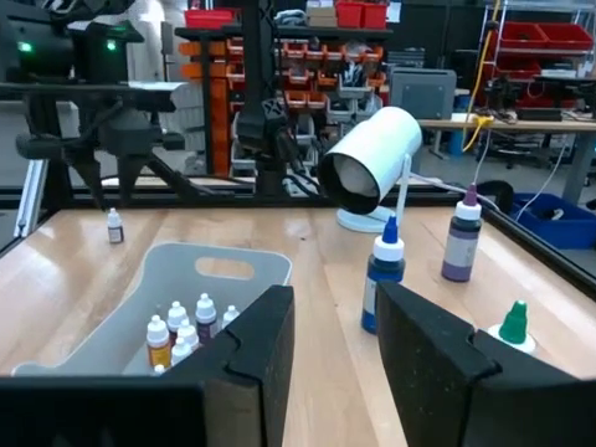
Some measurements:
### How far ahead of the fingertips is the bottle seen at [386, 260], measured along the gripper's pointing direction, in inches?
8.8

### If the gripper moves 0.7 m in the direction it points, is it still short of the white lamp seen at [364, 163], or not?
no

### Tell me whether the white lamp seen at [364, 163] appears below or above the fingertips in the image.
above

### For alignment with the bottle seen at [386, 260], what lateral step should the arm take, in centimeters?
6.7 right

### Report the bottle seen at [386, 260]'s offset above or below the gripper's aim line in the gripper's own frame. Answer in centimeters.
9.6 down

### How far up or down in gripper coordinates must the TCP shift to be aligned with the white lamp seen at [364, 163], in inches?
2.0 down

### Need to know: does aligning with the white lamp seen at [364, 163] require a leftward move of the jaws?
no

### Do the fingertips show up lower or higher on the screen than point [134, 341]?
higher

